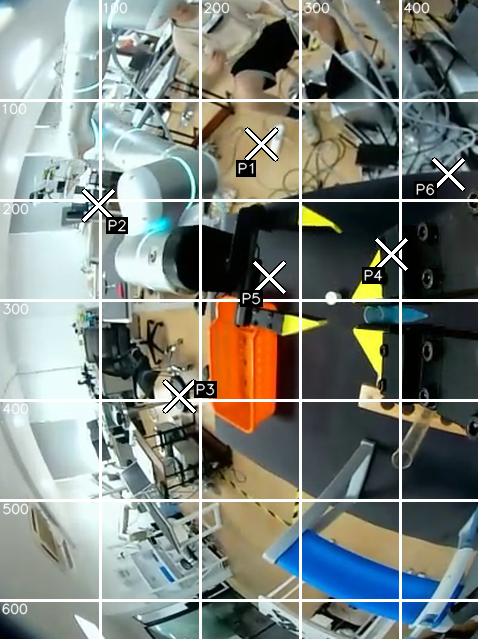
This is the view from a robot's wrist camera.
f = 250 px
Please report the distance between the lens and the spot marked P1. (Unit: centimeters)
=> 153.7 cm, roughly.
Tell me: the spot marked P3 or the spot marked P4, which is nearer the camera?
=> The spot marked P4, it seems.
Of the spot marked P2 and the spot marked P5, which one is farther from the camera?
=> The spot marked P2 lies farther out.
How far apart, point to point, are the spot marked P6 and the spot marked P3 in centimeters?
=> I get 208.0 cm.
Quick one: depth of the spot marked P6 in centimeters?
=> 23.9 cm from the camera.
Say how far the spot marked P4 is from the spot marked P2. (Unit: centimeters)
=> It's about 485.3 cm.
